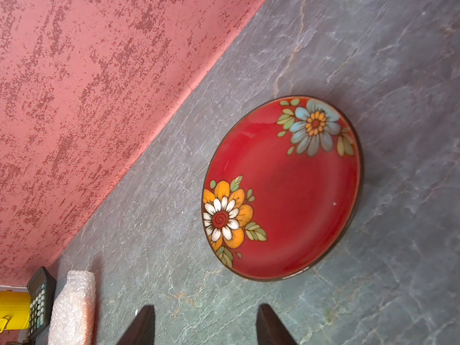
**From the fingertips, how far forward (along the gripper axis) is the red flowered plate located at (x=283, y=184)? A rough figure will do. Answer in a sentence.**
For the fingertips to be even with the red flowered plate located at (x=283, y=184), the arm must advance 12 centimetres.

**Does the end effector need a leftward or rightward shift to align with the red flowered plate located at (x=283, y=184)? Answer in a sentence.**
With the gripper as reference, the red flowered plate located at (x=283, y=184) sits to the right.

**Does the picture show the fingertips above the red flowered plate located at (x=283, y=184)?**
No.

